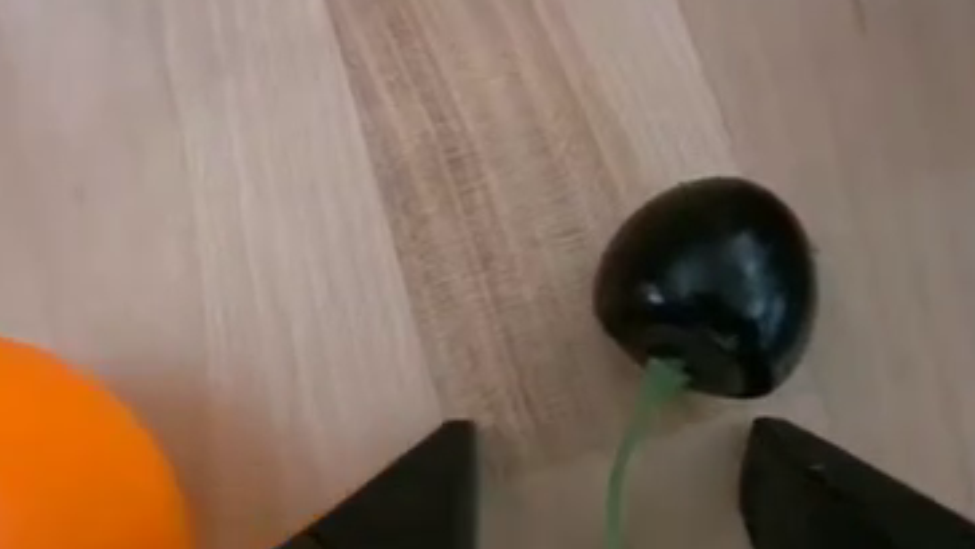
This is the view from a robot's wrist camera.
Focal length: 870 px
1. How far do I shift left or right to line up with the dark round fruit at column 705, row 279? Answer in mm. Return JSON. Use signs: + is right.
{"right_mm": 8}
